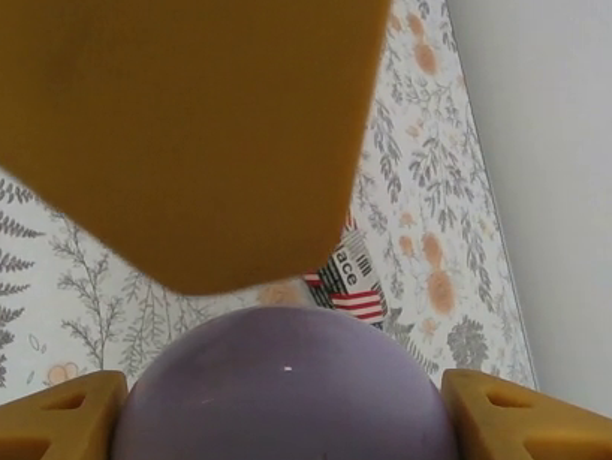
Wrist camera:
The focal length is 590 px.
<question>In this picture, how far from the camera is point (443, 297) in m?</question>
<answer>0.565</answer>
<question>which one closer to camera, point (101, 333) or the lilac pebble-shaped plastic case at pixel (288, 429)?</question>
<answer>lilac pebble-shaped plastic case at pixel (288, 429)</answer>
<question>How far is it from point (506, 125) over to the lilac pebble-shaped plastic case at pixel (288, 429) in m?</question>
<answer>0.709</answer>
<question>How far does the camera sit from point (454, 444) in m?</question>
<answer>0.082</answer>
<question>Quick check: how far is point (454, 444) from point (443, 297) in m?</question>
<answer>0.496</answer>
